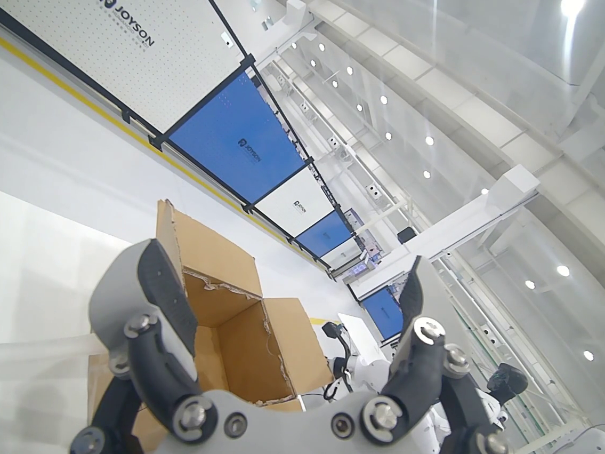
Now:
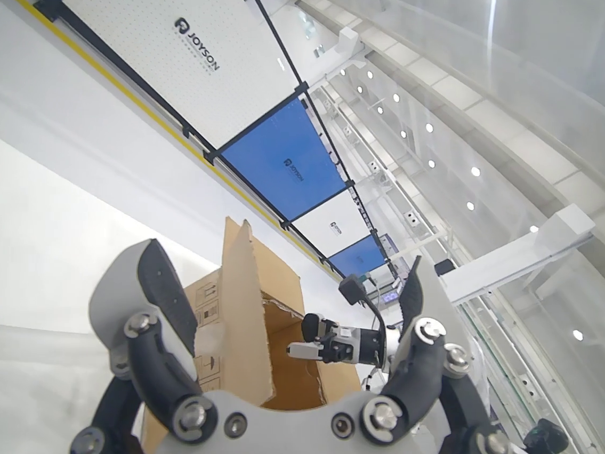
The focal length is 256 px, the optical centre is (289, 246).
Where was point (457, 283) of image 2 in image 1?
[419, 248]
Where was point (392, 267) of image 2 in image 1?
[358, 240]
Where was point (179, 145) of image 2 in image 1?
[121, 133]
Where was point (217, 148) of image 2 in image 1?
[163, 132]
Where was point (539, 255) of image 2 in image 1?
[490, 215]
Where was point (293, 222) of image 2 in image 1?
[256, 205]
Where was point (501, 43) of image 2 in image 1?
[447, 10]
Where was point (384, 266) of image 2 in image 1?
[351, 240]
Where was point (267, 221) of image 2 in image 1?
[229, 206]
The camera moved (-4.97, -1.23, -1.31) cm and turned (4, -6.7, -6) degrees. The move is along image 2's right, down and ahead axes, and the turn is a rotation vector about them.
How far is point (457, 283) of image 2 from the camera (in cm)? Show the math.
Same point in image 1: (419, 248)
Lens distortion: small
Without the rotation = (419, 248) rotated by (-4, 6.7, 6) degrees = (458, 283)
Shift in x = 458 - 457 = 1 px, too small to triangulate
Estimated depth ≈ 628.4 cm
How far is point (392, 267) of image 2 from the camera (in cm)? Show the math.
Same point in image 1: (358, 240)
Lens distortion: small
Without the rotation = (358, 240) rotated by (-4, 6.7, 6) degrees = (391, 267)
Shift in x = 391 - 392 = -1 px, too small to triangulate
Estimated depth ≈ 540.6 cm
